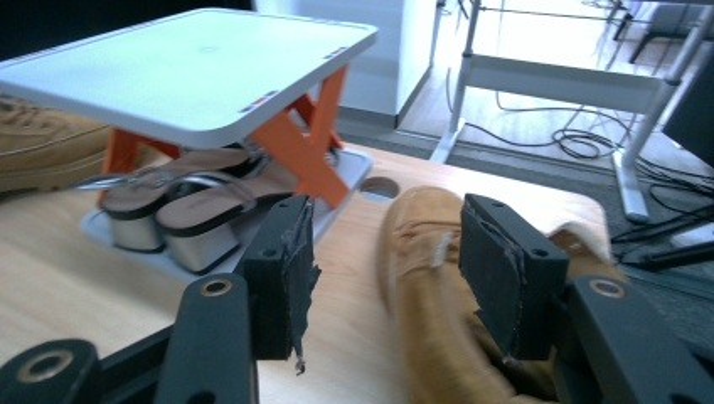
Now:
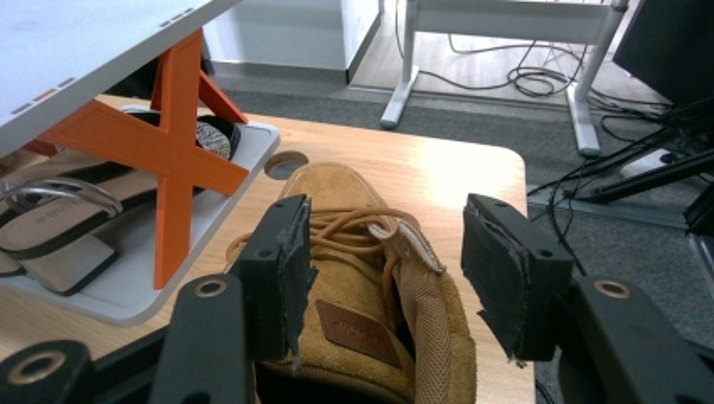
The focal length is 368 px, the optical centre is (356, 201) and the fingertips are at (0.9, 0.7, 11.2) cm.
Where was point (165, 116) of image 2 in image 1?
[314, 131]
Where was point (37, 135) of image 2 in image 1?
[250, 132]
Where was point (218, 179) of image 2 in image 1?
[330, 191]
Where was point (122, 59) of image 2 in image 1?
[303, 81]
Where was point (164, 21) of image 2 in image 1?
[326, 54]
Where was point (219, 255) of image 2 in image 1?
[324, 258]
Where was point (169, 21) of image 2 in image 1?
[330, 54]
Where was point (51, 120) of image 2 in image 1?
[259, 122]
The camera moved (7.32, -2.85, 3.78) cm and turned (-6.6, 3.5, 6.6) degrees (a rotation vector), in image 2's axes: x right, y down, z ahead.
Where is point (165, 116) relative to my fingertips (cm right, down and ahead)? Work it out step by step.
In image 1: (314, 131)
Lens distortion: small
Corrected for the turn = (314, 131) rotated by (6.6, -3.5, -6.6) degrees = (279, 92)
Parallax in x = 279 - 165 = 114 px
Pixels from centre = 279 - 356 = -77 px
Depth = (focal length × move right - pixels from centre × move ahead) / parallax = (368 × 7.32 - (-77) × 3.78) / 114 = (2693.76 - (-291.06)) / 114 = 2984.82 / 114 = 26.2 cm
Right of the camera = (x - centre x) × depth / focal length = (165 - 356) × 26.2 / 368 = -13.6 cm
Down from the camera = (y - centre y) × depth / focal length = (116 - 201) × 26.2 / 368 = -6.1 cm
From the fingertips = (right, down, depth) - fingertips = (-13.6, -6.1, 26.2) - (0.9, 0.7, 11.2) = (-14.5, -6.8, 15.0) cm
Is that point where the fingertips would close? no
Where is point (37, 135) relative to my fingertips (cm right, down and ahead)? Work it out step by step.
In image 1: (250, 132)
Lens distortion: small
Corrected for the turn = (250, 132) rotated by (6.6, -3.5, -6.6) degrees = (212, 100)
Parallax in x = 212 - 37 = 175 px
Pixels from centre = 212 - 356 = -144 px
Depth = (focal length × move right - pixels from centre × move ahead) / parallax = (368 × 7.32 - (-144) × 3.78) / 175 = (2693.76 - (-544.32)) / 175 = 3238.08 / 175 = 18.5 cm
Right of the camera ≈ -16.2 cm
Down from the camera ≈ -3.3 cm
From the fingertips = (right, down, depth) - fingertips = (-16.2, -3.3, 18.5) - (0.9, 0.7, 11.2) = (-17.1, -4.0, 7.3) cm
Is that point where the fingertips would close? no
